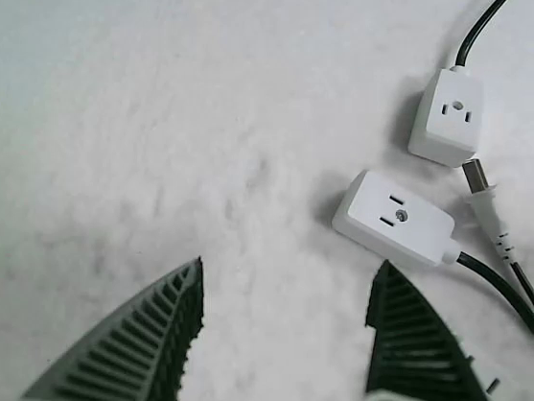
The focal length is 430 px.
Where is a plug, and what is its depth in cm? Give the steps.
Pixel: (382, 216)
Edge pixels: (345, 195), (457, 258)
Apparent size = √((457 - 345)² + (258 - 195)²) = 129 px
True size ≈ 5.9 cm
Distance = focal length × true size / apparent size = 430 × 5.9 / 129 = 19.7 cm
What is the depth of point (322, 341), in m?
0.20
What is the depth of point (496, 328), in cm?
20.1
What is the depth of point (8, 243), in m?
0.21
